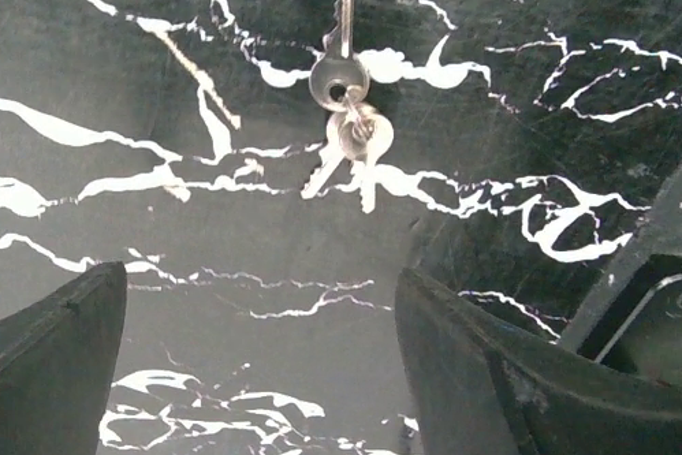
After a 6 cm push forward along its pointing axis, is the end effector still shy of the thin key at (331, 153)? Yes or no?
No.
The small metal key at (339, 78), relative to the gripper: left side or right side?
Right.
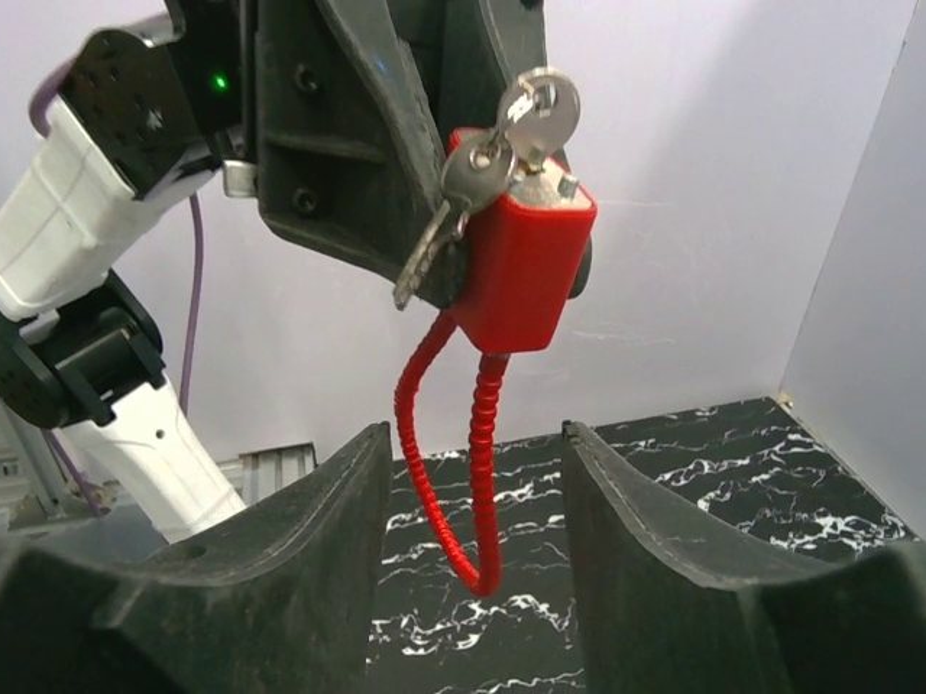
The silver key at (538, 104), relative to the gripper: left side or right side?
Right.
